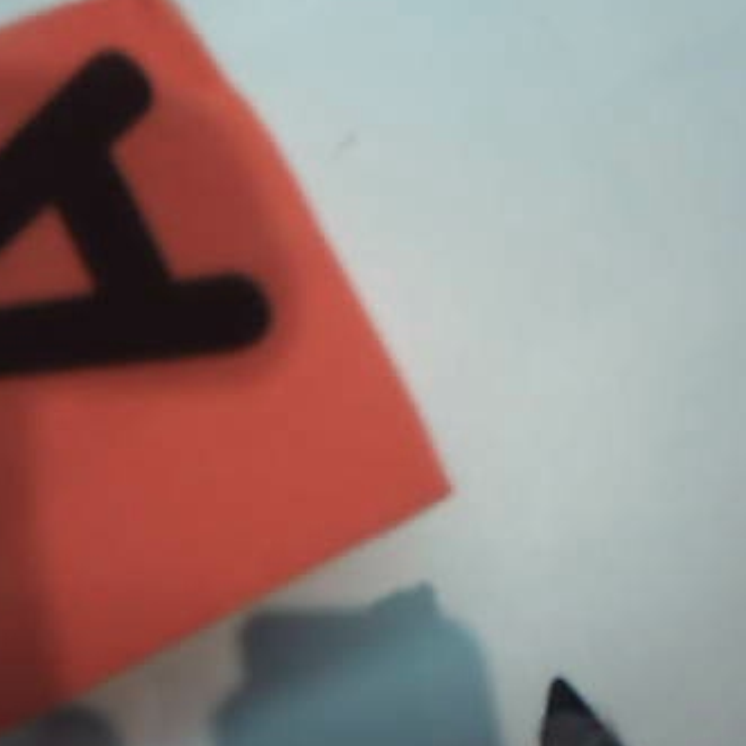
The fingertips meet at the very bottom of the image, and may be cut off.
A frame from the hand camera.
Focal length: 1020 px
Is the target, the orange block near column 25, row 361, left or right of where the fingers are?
left
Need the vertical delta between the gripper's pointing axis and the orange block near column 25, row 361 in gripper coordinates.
0.039 meters up
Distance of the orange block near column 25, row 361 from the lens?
0.076 meters
